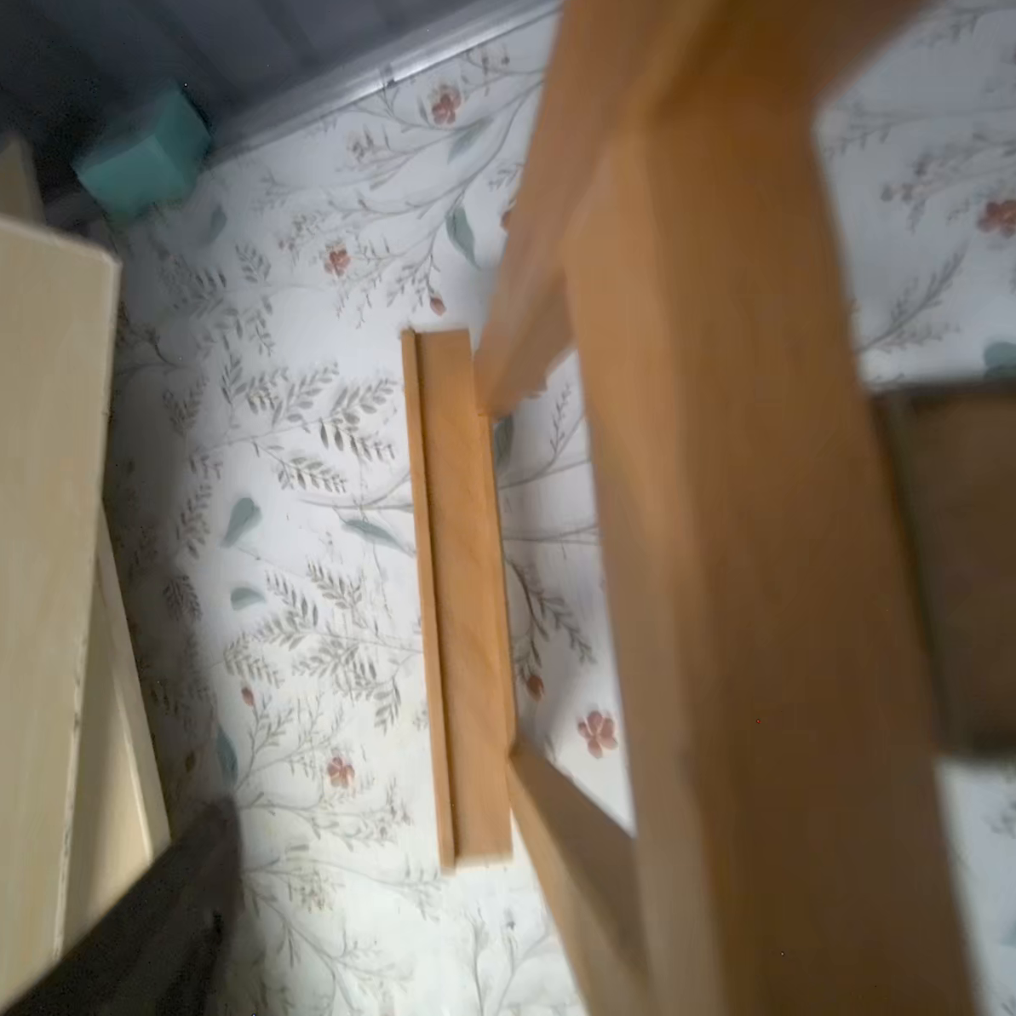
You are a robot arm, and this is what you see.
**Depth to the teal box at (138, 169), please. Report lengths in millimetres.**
Roughly 330mm.

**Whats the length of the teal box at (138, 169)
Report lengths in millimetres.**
Roughly 78mm.

